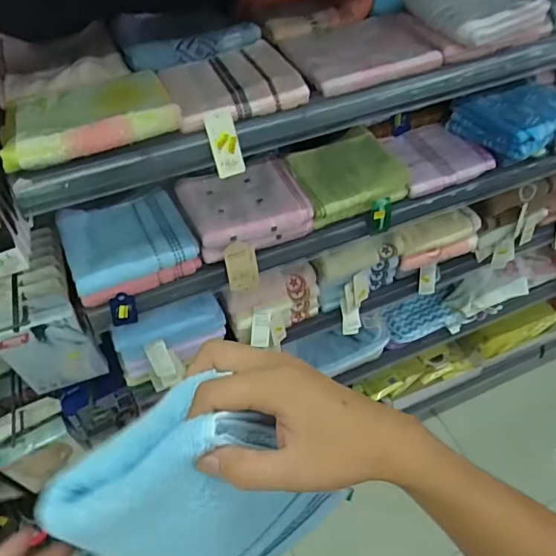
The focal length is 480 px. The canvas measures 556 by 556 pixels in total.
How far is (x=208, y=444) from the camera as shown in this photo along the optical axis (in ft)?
0.842

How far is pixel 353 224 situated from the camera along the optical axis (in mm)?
844

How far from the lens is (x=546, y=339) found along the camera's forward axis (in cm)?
161.9

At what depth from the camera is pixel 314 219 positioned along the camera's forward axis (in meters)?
0.798

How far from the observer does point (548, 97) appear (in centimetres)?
90.2

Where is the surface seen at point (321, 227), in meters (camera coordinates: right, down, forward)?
(0.074, -0.087, 0.819)

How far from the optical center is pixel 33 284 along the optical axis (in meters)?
0.726

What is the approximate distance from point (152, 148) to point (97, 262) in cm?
20.4

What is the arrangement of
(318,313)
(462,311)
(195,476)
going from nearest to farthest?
(195,476) → (318,313) → (462,311)

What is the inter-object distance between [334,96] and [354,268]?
1.311 ft

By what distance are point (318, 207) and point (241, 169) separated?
20.8cm

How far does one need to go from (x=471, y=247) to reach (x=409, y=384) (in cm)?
64.4

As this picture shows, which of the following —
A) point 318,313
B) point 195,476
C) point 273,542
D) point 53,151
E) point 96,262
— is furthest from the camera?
point 318,313

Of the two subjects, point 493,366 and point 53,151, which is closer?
point 53,151

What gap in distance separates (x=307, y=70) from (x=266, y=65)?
0.059 meters

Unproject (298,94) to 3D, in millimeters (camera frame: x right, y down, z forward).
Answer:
(27, -239, 622)

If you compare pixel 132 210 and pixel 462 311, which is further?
pixel 462 311

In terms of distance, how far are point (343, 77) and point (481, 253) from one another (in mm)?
614

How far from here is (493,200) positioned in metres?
0.991

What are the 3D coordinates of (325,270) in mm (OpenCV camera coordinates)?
(93, -15, 938)

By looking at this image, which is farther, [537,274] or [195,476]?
[537,274]

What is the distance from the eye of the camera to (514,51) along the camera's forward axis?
0.712 metres

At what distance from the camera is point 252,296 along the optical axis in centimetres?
89.4
